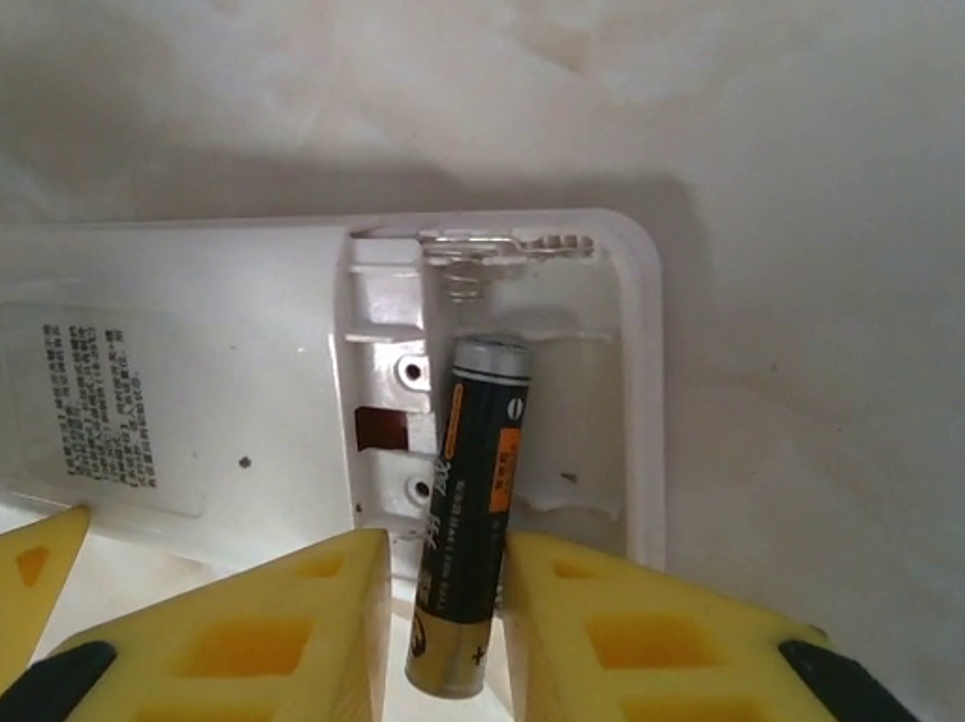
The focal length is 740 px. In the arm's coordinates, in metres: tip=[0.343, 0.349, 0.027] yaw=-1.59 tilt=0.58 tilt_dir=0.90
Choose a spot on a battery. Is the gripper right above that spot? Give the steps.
Battery: pixel (490, 373)
Spot straight below the gripper: (451, 565)
Gap right in the image ≈ 0.005 m
Gap up in the image ≈ 0.025 m
Image right, in the arm's axes = (cos(yaw), sin(yaw)) = (cos(-1.59), sin(-1.59)) = (-0.019, -1.000)
Image up, in the arm's axes = (-sin(yaw), cos(yaw)) = (1.000, -0.019)
Move = gap right · image right + gap up · image up = 0.005 · (-0.019, -1.000) + 0.025 · (1.000, -0.019) = (0.025, -0.005) m
New position = tip + move = (0.343, 0.349) + (0.025, -0.005) = (0.368, 0.344) m
Length of the move = √(0.025² + (-0.005)²) = 0.025 m
Lined up (within 0.02 m)? 0.025 ≥ 0.02, so no
